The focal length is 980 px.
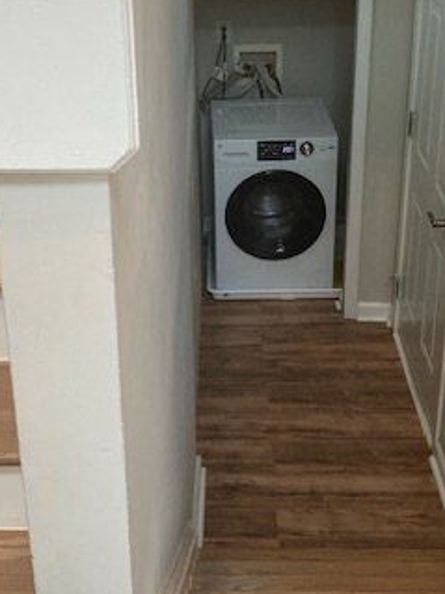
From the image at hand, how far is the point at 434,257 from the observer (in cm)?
380

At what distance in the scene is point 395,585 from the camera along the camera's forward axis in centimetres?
252

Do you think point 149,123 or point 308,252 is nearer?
point 149,123

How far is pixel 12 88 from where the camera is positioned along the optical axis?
879mm

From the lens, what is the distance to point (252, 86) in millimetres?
5240

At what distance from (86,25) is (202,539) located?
2726 mm

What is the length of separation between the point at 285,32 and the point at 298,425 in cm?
219

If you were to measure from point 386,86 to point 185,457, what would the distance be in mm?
2293

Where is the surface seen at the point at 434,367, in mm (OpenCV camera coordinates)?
(826, 272, 3874)

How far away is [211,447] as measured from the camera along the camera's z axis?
3944mm

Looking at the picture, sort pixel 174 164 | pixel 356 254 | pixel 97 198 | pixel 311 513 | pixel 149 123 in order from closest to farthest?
pixel 97 198 → pixel 149 123 → pixel 174 164 → pixel 311 513 → pixel 356 254

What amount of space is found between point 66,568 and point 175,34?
4.10ft

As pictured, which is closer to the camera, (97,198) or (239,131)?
(97,198)

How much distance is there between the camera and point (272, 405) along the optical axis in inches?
165

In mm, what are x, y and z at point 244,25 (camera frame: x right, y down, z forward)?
(119, -1434, 5073)

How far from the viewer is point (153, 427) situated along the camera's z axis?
5.02ft

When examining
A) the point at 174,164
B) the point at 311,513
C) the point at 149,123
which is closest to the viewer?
the point at 149,123

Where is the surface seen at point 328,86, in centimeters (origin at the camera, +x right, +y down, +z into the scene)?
(58, -114, 526)

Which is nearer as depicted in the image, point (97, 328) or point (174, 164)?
point (97, 328)

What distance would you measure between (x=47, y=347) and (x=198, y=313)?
10.8 ft

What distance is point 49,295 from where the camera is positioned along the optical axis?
1.01 m

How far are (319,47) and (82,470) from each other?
172 inches

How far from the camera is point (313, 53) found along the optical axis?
5.16 m
